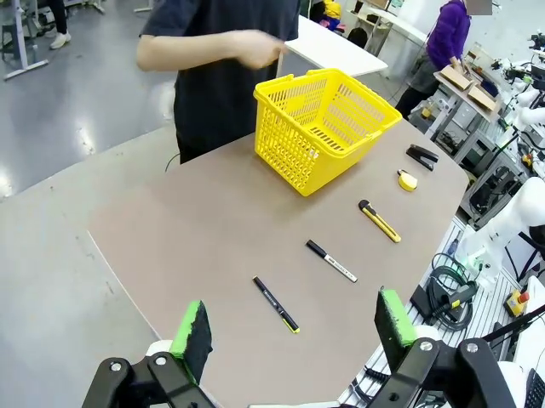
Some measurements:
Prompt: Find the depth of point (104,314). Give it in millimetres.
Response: 1229 mm

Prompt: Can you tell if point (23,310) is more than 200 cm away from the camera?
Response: No

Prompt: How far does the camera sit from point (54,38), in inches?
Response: 96.2 in

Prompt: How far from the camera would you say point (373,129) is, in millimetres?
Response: 835 mm

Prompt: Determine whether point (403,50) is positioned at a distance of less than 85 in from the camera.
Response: No

